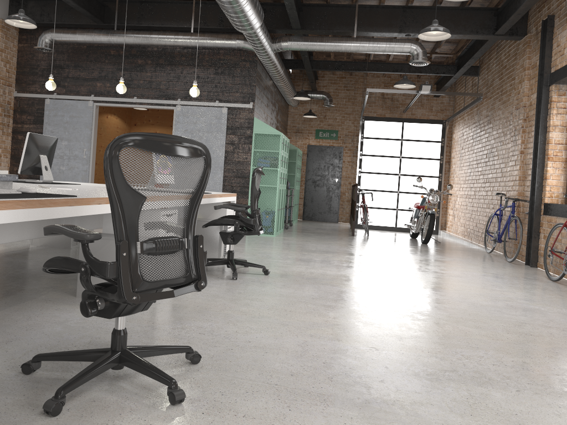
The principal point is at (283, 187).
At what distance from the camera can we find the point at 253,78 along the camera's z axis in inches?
343

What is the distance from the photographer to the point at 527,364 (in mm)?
2748

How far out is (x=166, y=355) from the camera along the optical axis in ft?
8.22

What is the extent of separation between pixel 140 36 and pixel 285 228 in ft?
15.3

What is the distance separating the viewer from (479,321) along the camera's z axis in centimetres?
363

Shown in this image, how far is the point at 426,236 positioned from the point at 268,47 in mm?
4549

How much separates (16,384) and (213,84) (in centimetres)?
726

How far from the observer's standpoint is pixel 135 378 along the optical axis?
2192mm

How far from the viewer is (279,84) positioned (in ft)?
34.6

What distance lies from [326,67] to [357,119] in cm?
273

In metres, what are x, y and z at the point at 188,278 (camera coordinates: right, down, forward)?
(-0.42, 0.40, 2.15)

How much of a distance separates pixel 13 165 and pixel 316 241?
5.89m

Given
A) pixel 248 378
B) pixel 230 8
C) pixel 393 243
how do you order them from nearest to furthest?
pixel 248 378, pixel 230 8, pixel 393 243

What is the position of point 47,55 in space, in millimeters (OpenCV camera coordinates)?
(-4411, -2484, 9181)

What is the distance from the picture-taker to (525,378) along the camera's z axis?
2521 mm

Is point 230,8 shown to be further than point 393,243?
No

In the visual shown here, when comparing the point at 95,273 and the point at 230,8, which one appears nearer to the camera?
the point at 95,273

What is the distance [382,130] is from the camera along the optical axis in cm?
1340

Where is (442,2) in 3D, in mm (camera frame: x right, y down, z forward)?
(2726, -3173, 8399)

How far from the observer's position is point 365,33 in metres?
8.23

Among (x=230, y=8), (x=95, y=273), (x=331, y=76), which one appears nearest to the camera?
(x=95, y=273)

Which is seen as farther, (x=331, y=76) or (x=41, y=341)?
(x=331, y=76)

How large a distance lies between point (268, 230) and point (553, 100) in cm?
489
